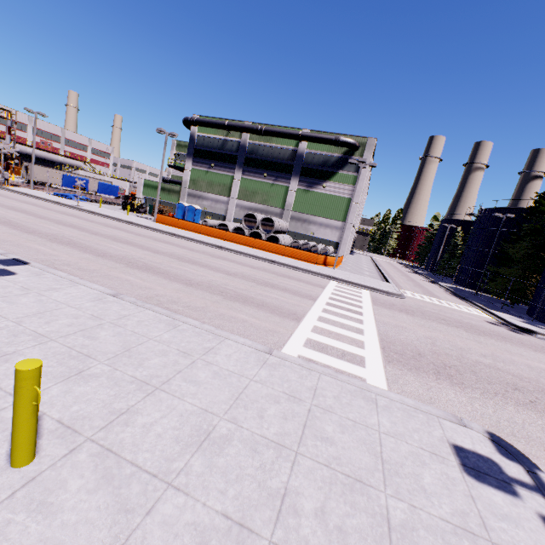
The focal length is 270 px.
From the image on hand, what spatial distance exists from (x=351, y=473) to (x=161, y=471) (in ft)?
8.38

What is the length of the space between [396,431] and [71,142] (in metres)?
103

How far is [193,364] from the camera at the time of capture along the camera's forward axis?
18.2 feet

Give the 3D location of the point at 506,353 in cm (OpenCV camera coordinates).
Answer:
(1056, 367, 1231)

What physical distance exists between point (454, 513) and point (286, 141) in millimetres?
37078

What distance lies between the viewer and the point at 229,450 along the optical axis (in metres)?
3.77

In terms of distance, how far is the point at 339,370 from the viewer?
23.8 feet

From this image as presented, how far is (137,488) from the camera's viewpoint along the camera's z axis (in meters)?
3.02

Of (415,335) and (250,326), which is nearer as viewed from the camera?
(250,326)

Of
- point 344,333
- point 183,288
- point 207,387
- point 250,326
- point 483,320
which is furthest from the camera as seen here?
point 483,320

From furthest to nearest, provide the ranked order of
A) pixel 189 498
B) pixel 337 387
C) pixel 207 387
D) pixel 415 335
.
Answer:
pixel 415 335 > pixel 337 387 > pixel 207 387 > pixel 189 498

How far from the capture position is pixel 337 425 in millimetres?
4754

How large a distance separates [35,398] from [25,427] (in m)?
0.32

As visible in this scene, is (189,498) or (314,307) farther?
(314,307)

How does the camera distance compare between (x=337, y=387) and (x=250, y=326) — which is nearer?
(x=337, y=387)

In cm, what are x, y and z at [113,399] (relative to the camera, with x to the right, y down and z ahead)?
(-244, 195, 418)

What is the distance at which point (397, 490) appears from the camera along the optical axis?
12.3 ft

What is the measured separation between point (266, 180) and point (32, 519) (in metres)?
36.7

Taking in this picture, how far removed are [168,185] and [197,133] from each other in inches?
338

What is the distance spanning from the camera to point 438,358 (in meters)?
9.84

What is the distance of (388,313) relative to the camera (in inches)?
579

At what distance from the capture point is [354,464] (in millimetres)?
4012

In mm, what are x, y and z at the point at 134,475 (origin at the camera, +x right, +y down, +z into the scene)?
(-1598, 2345, 3146)
